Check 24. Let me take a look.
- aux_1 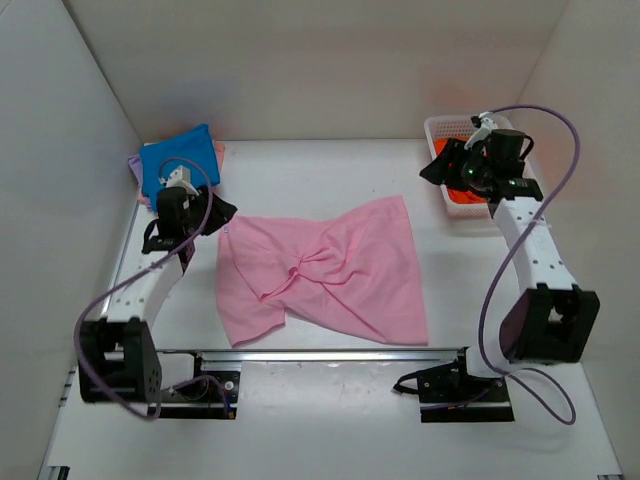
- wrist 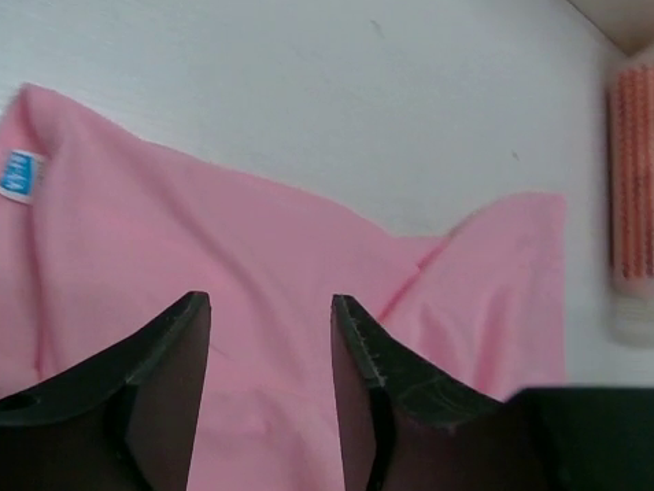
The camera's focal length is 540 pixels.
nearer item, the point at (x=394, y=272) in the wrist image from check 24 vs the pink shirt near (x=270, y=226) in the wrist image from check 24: the pink shirt near (x=270, y=226) in the wrist image from check 24
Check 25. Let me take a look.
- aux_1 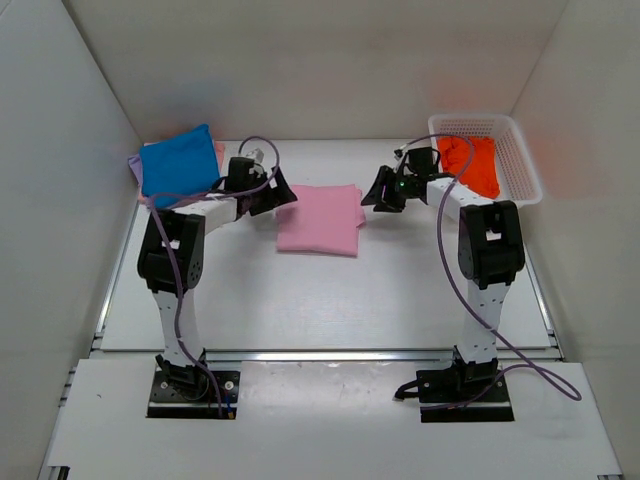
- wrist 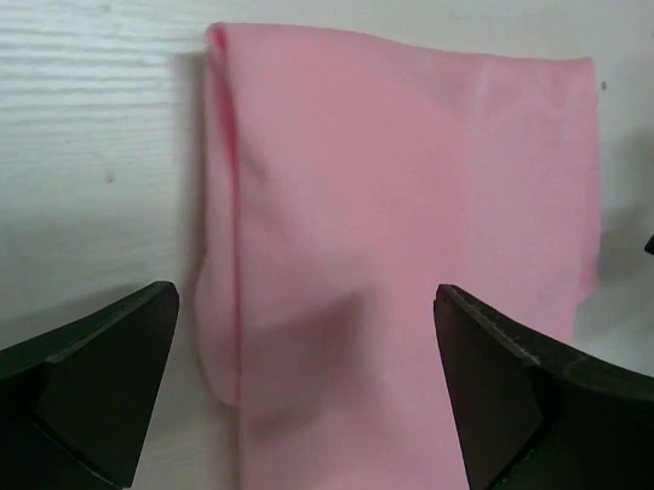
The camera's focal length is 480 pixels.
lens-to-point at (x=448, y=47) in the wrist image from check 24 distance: 48.3 cm
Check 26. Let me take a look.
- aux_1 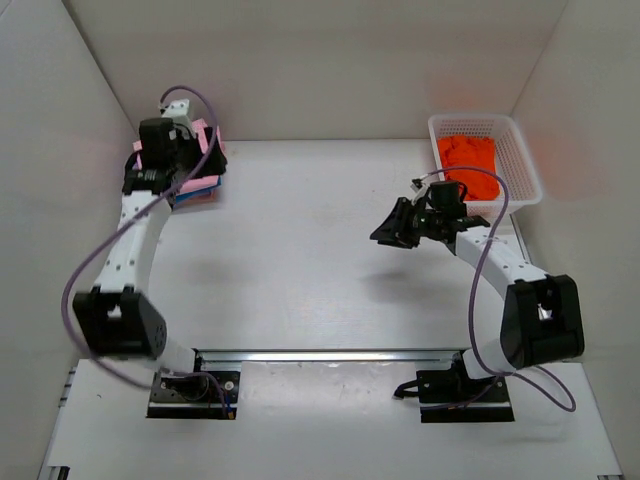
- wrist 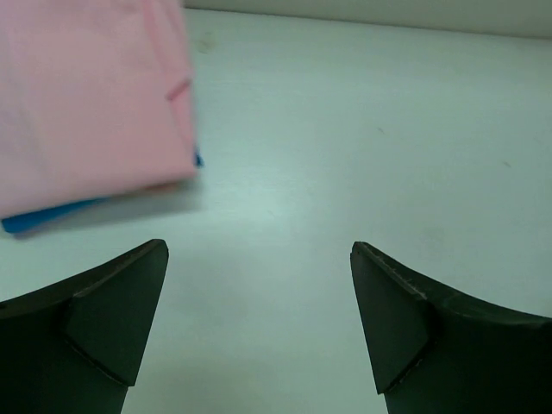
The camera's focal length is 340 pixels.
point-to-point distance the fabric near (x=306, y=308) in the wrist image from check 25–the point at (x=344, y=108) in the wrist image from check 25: 7.5 cm
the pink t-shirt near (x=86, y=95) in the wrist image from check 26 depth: 30.5 cm
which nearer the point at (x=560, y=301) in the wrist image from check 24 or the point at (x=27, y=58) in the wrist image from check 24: the point at (x=27, y=58) in the wrist image from check 24
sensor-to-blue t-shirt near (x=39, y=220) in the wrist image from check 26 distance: 35.0 cm
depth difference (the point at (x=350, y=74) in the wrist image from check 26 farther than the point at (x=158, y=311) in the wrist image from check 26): 9.2 cm
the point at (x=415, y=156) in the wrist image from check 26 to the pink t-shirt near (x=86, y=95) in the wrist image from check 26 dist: 40.1 cm
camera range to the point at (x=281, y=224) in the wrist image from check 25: 16.6 cm
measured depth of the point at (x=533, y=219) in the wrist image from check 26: 48.0 cm
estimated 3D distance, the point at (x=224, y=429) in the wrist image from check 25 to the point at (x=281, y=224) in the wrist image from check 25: 8.9 cm
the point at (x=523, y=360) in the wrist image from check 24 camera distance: 52.2 cm
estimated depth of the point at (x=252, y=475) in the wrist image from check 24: 32.2 cm
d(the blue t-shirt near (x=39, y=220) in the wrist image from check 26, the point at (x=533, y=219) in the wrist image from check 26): 63.2 cm
